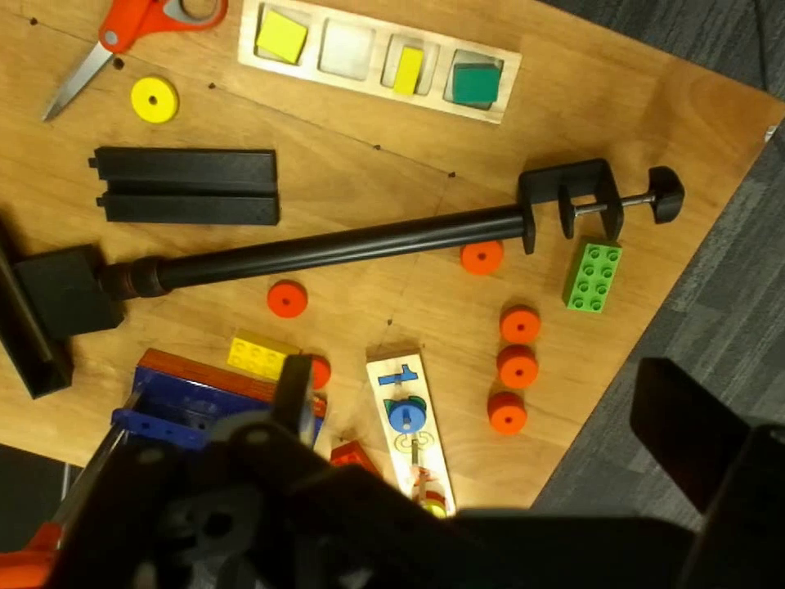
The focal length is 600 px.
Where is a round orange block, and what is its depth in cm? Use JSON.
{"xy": [515, 361], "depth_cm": 56.7}
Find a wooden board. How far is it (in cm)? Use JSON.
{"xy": [439, 46], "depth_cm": 46.6}
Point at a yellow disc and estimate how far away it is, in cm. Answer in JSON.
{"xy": [155, 101], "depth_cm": 49.5}
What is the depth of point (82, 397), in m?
0.64
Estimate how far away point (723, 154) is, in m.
0.49
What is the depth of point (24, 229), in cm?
55.9
